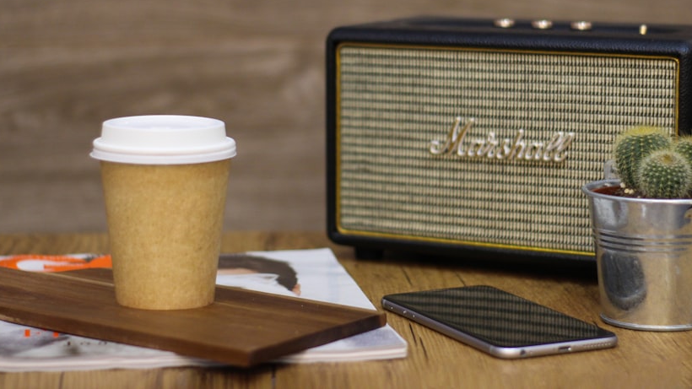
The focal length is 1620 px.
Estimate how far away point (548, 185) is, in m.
1.057
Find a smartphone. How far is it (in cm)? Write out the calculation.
Position in the image: (500, 321)
Opposite edges: (381, 299), (614, 343)
Apparent size = sqrt((614 - 381)**2 + (343 - 299)**2) = 237 px
Real size ~ 13.5 cm
Depth = focal length * real size / apparent size = 1620 * 13.5 / 237 = 92.3 cm
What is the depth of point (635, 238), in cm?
93.2
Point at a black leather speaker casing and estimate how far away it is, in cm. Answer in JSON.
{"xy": [508, 54], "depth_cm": 106.2}
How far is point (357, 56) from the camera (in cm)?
111.3
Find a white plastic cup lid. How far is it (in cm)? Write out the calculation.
Position in the image: (164, 139)
Opposite edges: (94, 141), (233, 139)
Apparent size = sqrt((233 - 94)**2 + (141 - 139)**2) = 139 px
Real size ~ 7.6 cm
Depth = focal length * real size / apparent size = 1620 * 7.6 / 139 = 88.6 cm
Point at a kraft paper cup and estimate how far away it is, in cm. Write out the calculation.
Position in the image: (164, 207)
Opposite edges: (164, 116), (165, 308)
Apparent size = sqrt((165 - 164)**2 + (308 - 116)**2) = 192 px
Real size ~ 10.7 cm
Depth = focal length * real size / apparent size = 1620 * 10.7 / 192 = 90.3 cm
